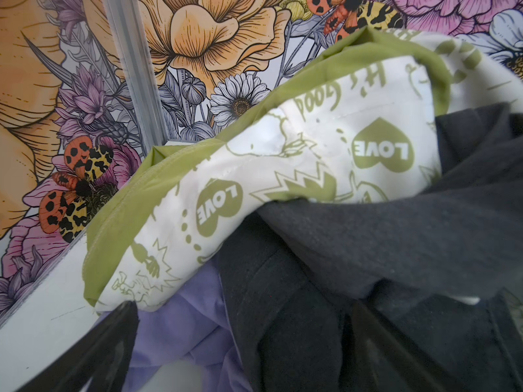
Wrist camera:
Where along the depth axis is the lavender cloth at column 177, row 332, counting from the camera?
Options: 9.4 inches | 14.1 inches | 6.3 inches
6.3 inches

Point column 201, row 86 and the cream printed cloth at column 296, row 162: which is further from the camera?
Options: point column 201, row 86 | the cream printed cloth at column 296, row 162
point column 201, row 86

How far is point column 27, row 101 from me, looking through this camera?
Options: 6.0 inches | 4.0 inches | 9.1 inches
9.1 inches

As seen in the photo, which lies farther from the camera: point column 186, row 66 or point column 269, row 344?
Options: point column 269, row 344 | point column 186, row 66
point column 186, row 66

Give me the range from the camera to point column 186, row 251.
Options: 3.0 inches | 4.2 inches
4.2 inches

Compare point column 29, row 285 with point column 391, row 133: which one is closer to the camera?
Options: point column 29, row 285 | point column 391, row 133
point column 391, row 133

